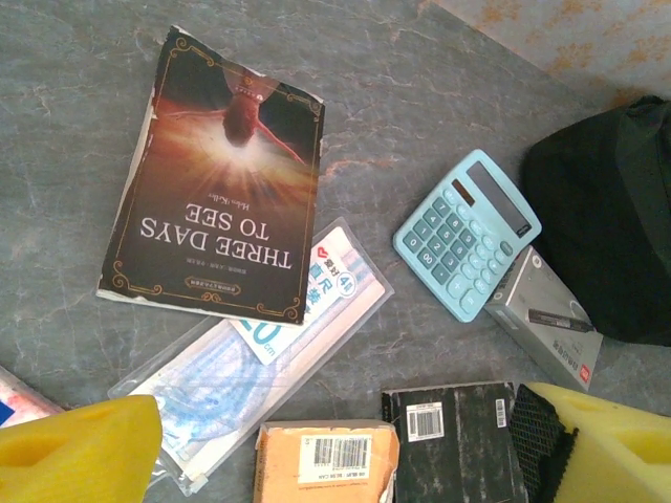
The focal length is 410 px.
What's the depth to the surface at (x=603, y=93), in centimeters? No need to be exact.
Approximately 64 cm.
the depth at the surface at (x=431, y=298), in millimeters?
I'd say 408 mm.
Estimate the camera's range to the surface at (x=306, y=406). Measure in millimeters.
It's roughly 325 mm from the lens.
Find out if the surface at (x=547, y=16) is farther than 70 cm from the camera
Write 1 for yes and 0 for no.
0
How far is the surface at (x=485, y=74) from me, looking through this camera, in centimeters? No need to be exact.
The depth is 53 cm.
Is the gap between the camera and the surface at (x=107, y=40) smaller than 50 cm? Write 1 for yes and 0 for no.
1
